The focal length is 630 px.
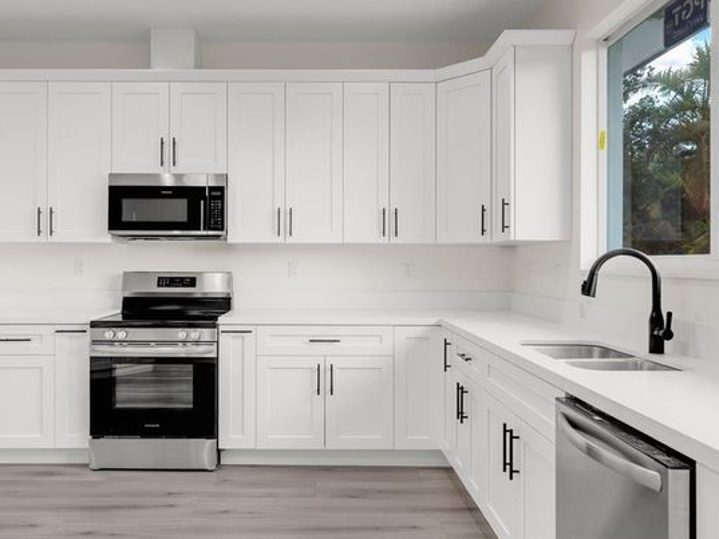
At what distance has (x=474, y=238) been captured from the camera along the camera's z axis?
3889 millimetres

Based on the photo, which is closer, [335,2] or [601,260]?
[601,260]

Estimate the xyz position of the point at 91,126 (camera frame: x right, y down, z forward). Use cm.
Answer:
(-173, -92, 395)

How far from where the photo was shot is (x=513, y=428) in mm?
2380

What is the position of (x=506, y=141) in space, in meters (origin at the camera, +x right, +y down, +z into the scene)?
(0.81, -0.71, 3.58)

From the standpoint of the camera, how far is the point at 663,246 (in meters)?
2.81

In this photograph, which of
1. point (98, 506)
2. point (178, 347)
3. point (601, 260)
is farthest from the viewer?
point (178, 347)

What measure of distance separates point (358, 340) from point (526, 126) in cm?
154

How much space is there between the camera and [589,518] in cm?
165

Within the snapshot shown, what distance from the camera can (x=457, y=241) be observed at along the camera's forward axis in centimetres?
400

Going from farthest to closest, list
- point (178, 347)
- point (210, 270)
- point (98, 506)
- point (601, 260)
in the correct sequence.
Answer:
point (210, 270) → point (178, 347) → point (98, 506) → point (601, 260)

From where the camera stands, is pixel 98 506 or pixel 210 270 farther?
pixel 210 270

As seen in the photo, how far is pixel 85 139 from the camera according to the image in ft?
13.0

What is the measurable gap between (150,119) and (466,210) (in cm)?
208

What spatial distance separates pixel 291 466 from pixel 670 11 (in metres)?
3.04

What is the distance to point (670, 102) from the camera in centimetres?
282

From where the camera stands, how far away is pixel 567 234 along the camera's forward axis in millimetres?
3558

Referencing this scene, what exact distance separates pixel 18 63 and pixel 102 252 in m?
1.44

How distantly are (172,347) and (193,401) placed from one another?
347mm

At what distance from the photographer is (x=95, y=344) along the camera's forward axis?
143 inches

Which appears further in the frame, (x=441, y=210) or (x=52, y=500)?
(x=441, y=210)

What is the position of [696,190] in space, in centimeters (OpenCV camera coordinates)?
(131, -31, 258)

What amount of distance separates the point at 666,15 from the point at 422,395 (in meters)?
2.28
